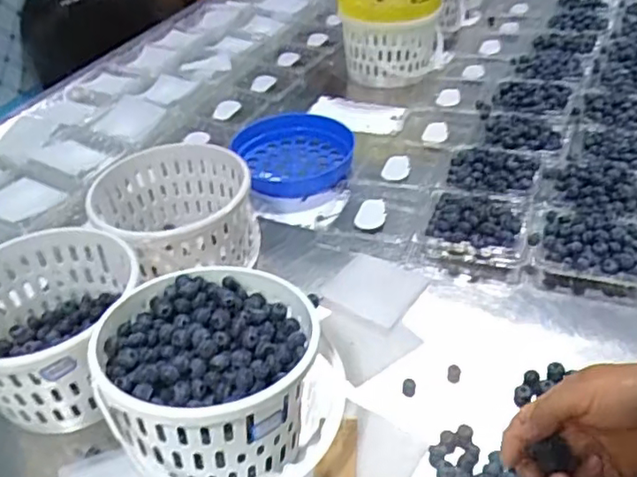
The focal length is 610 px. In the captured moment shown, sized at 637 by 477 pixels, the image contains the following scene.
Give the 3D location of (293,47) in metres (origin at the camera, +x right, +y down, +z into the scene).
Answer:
(-0.053, -0.408, 1.296)

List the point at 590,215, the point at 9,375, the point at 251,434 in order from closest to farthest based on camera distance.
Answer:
the point at 251,434, the point at 9,375, the point at 590,215

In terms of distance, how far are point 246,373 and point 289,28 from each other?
3.307 feet

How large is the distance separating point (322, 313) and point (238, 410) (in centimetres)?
27.5

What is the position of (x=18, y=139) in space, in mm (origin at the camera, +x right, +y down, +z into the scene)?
(-492, -163, 988)

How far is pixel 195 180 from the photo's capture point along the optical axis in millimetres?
782

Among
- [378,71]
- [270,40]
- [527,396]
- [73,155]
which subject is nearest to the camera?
[527,396]

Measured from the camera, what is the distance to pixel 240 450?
0.45 m

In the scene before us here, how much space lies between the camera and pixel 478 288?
2.281ft

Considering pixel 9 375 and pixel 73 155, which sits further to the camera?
pixel 73 155

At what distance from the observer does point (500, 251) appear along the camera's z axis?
0.69 metres

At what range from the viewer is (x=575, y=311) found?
26.02 inches

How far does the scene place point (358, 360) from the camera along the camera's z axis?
0.60 metres

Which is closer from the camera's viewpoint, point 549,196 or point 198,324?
point 198,324

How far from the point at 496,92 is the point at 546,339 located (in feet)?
1.64

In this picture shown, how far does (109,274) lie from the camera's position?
0.65 meters

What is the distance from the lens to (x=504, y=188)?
2.565 ft

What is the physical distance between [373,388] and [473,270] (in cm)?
20.8

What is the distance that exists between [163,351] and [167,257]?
164mm

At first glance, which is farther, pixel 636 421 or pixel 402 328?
pixel 402 328

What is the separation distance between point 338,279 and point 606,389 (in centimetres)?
35.9

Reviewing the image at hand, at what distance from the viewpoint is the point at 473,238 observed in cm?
70.6

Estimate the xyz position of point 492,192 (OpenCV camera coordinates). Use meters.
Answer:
(0.223, -0.059, 0.780)
